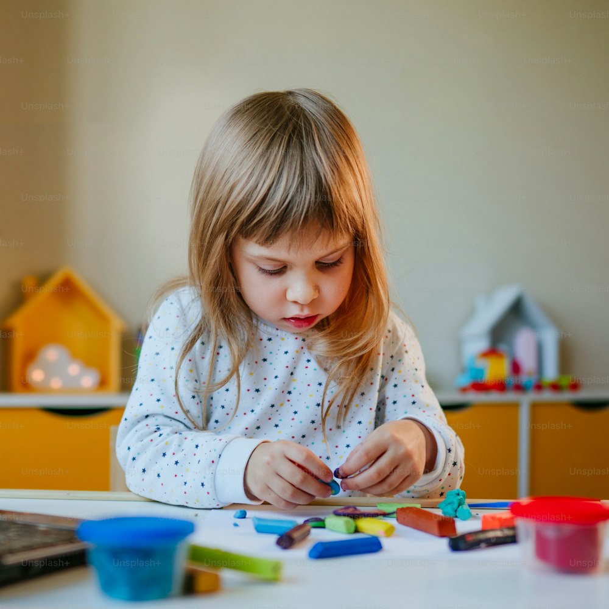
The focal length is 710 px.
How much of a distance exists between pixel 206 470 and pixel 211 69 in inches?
80.9

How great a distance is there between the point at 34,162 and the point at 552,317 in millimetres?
1922

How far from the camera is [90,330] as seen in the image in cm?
243

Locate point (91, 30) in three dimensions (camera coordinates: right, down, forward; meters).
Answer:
(-0.75, -0.96, 2.48)

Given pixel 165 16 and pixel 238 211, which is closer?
pixel 238 211

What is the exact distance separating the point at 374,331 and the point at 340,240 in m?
0.16

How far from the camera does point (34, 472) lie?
6.73ft

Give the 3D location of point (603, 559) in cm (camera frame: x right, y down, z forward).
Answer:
(23, 19, 54)

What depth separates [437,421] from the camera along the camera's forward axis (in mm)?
939

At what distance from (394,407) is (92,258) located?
173 cm

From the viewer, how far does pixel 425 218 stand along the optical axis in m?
2.60

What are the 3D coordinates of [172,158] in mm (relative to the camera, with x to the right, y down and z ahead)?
(-471, -524, 2543)

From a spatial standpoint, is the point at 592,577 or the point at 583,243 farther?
the point at 583,243

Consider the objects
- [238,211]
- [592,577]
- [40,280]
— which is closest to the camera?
[592,577]

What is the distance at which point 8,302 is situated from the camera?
2.31m

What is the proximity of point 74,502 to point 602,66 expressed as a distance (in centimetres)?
258

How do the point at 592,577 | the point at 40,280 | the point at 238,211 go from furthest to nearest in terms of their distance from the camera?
the point at 40,280
the point at 238,211
the point at 592,577

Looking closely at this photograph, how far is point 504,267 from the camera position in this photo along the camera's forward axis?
8.58 ft

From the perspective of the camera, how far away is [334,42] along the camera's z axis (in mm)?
2584

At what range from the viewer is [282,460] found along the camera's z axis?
0.73 meters

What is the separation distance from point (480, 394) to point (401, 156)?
0.92 m

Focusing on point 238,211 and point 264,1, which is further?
point 264,1

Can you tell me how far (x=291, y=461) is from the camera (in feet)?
2.38
